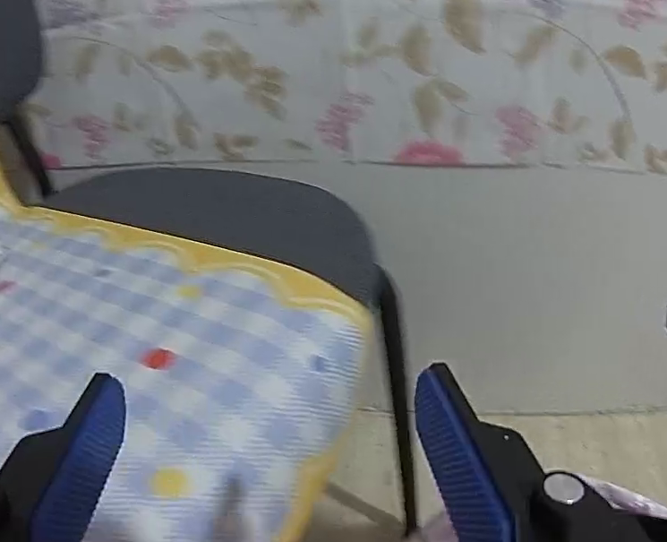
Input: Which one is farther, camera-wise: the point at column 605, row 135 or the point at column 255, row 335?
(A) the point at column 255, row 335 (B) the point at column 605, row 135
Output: (B)
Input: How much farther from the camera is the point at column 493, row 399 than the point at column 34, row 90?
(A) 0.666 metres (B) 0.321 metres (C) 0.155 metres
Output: (B)
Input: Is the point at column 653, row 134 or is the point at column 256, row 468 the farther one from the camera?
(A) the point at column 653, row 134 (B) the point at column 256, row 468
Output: (A)
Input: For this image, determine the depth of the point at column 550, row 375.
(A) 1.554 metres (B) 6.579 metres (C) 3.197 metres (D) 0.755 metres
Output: (D)
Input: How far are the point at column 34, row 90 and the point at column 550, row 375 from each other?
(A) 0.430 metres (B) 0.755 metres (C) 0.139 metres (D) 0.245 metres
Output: (B)
